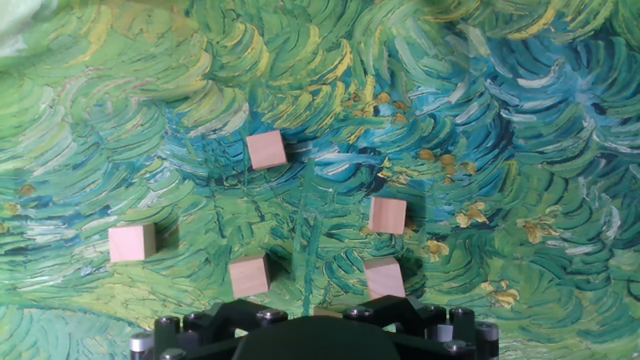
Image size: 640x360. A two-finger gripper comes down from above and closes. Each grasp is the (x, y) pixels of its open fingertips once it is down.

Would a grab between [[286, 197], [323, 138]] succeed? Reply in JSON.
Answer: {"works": false, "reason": "misses"}

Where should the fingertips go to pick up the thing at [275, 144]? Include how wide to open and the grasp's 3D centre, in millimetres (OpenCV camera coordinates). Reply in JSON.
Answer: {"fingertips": [[241, 156], [296, 145]], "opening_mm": 52, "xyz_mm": [-50, -23, 416]}

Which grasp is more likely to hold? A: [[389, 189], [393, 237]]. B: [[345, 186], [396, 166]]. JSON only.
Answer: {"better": "A", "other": "misses"}

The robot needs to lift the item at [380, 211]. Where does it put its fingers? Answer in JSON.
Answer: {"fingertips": [[358, 213], [412, 215]]}

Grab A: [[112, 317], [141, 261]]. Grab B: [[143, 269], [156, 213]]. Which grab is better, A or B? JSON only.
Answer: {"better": "B", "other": "finger_hits_object"}

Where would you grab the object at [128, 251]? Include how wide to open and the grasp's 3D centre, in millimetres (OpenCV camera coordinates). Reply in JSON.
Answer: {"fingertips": [[108, 241], [166, 238]], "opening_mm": 53, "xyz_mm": [-169, 59, 413]}

